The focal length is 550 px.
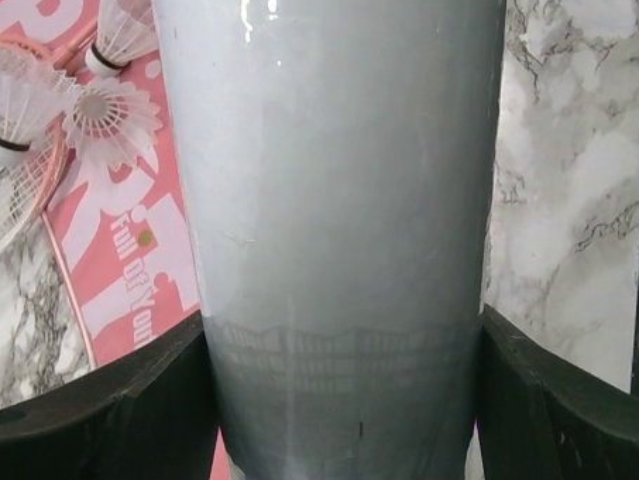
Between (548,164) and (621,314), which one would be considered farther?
(548,164)

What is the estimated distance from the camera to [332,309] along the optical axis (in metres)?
0.093

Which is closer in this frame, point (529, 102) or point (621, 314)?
point (621, 314)

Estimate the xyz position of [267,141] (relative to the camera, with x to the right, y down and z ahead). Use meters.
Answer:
(-0.008, -0.015, 0.086)

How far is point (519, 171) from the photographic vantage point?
1.001ft

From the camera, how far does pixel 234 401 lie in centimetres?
11.2

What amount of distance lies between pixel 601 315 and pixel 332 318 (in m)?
0.227

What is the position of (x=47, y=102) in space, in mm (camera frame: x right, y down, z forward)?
(-192, -98, 412)

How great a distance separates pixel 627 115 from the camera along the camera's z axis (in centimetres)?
28.7

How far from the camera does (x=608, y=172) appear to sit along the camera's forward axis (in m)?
0.284

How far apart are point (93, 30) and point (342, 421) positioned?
1.438ft

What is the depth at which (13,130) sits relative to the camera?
415 millimetres

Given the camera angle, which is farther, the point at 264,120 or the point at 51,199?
the point at 51,199

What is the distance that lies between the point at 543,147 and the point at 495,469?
0.234 metres

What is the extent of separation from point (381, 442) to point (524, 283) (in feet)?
0.694

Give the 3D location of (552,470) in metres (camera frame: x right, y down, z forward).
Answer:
(0.033, 0.033, 0.076)

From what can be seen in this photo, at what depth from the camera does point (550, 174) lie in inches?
11.69

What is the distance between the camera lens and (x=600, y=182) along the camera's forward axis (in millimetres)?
285

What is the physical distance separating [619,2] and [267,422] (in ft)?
1.048

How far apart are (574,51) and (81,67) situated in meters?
0.370

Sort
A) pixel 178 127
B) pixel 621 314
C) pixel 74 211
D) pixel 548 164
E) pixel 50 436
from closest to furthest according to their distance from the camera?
pixel 50 436, pixel 178 127, pixel 621 314, pixel 548 164, pixel 74 211

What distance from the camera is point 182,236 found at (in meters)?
0.376

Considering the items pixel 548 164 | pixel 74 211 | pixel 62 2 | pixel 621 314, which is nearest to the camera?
pixel 621 314
